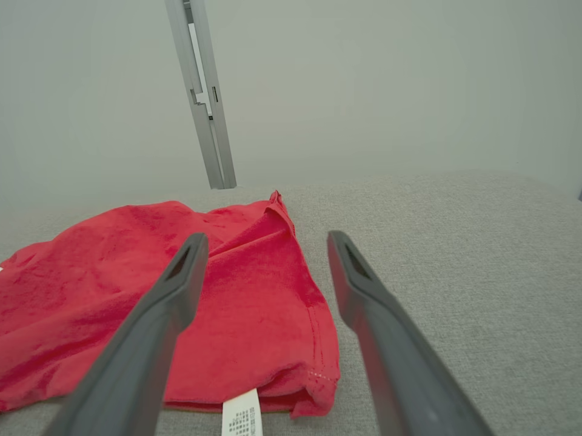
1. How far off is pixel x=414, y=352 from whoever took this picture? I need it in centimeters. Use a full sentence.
In this image, the depth of pixel x=414, y=352 is roughly 6.7 cm.
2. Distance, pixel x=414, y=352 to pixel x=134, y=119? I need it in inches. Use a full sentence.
Taking depth into account, pixel x=414, y=352 and pixel x=134, y=119 are 32.6 in apart.
